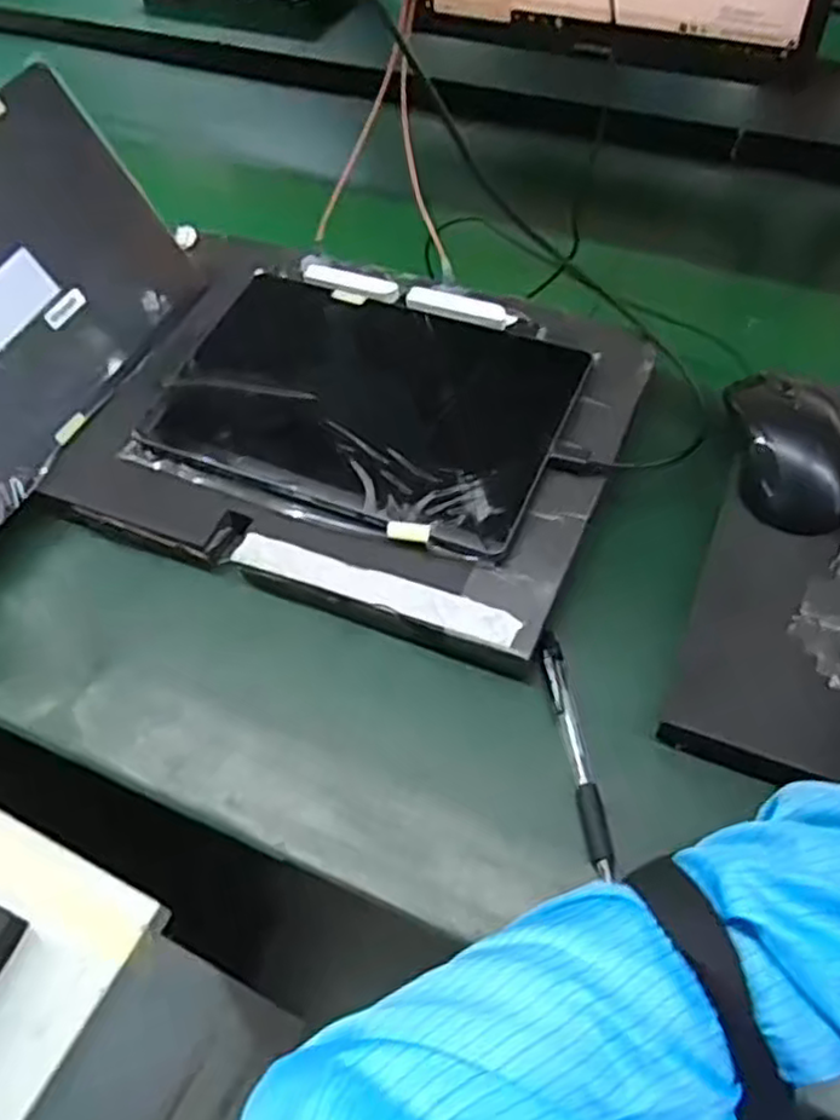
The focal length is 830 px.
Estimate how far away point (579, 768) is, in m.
0.43
